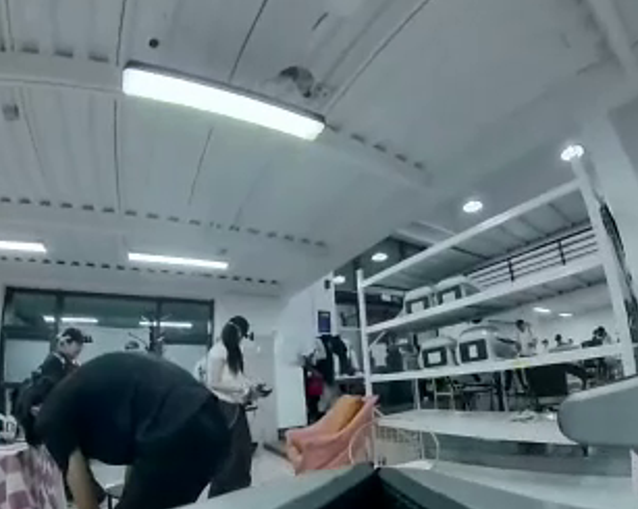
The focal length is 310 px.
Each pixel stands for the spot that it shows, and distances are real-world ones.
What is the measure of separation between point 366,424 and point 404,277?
127.5 centimetres

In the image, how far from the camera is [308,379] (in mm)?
5189

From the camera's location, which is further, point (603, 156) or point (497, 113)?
point (497, 113)

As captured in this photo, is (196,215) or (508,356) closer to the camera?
(508,356)

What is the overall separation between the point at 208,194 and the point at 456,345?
2.724 meters

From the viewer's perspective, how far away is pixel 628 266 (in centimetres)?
129.4

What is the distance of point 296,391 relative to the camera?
16.101ft

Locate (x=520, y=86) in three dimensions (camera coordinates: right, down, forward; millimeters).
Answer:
(1413, -1308, 1935)

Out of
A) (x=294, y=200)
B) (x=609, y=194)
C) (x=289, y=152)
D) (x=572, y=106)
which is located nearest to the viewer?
(x=609, y=194)

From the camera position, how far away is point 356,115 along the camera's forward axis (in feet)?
7.684

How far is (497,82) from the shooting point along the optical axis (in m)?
1.939

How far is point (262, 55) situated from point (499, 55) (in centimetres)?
150.2

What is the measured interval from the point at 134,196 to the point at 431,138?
9.514 feet

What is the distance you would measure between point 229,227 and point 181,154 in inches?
52.15

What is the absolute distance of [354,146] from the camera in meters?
2.558

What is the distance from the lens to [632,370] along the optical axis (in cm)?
87.4

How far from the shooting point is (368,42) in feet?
5.827

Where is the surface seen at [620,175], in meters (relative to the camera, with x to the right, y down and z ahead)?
(1.835, -0.591, 1.437)

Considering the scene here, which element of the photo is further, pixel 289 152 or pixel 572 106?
pixel 289 152

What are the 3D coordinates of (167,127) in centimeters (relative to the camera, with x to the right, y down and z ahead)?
(-117.7, -99.9, 234.5)

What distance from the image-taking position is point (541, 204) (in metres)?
1.470

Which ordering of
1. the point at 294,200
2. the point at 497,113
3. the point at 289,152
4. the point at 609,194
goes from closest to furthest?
the point at 609,194
the point at 497,113
the point at 289,152
the point at 294,200

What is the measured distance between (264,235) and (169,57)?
8.222ft
